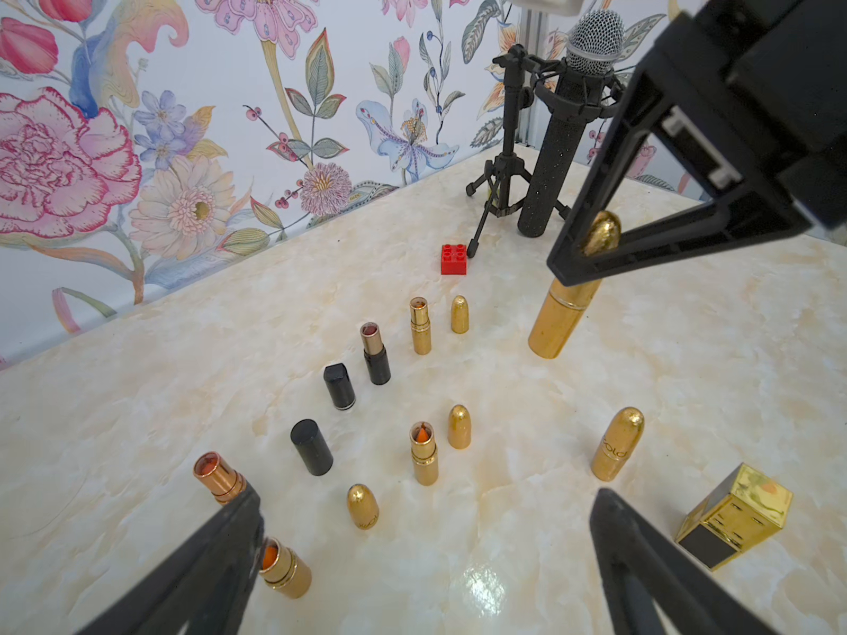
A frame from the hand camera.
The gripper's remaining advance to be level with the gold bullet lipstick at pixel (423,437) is 11.8 centimetres.
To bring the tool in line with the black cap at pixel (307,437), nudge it left.
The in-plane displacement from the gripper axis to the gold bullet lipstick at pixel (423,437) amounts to 0.3 centimetres left and 9.6 centimetres down.
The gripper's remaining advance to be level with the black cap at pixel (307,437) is 12.8 centimetres.
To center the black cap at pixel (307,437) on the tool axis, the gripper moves 8.7 centimetres left and 10.6 centimetres down.
